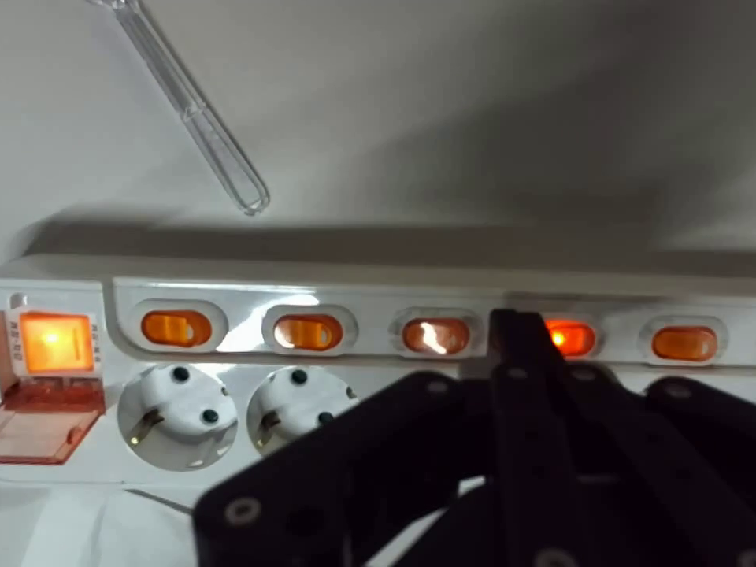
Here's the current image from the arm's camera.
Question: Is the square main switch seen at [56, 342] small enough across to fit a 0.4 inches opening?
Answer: No

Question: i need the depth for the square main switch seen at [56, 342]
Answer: Approximately 18.6 centimetres

